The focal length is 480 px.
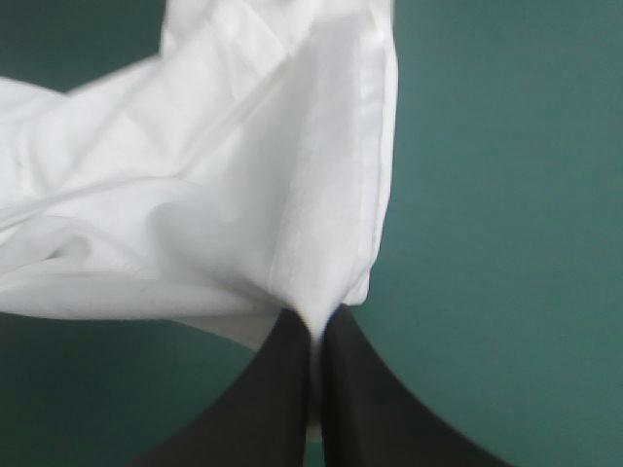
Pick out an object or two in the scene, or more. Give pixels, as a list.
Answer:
- T-shirt [244,186]

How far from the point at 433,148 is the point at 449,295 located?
0.094m

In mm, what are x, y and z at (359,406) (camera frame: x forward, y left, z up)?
(75, -8, -30)

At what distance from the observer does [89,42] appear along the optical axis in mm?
304

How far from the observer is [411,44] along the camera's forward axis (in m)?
0.308

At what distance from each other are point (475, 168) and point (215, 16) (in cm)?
18.9

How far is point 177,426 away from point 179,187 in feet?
0.481

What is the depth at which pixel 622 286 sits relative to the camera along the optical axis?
30.5 cm

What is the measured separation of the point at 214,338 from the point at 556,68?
0.275m

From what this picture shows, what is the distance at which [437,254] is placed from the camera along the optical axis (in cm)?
30.5

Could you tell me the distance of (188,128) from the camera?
0.991 ft

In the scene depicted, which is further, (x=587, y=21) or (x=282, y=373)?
(x=587, y=21)

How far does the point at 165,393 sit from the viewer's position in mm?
298

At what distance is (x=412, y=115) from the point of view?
307 mm

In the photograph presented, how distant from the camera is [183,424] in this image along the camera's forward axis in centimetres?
29.6

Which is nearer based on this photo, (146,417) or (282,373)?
(282,373)

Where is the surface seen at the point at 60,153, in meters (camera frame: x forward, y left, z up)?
(0.299, 0.154, 0.036)

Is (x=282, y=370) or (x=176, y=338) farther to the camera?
(x=176, y=338)
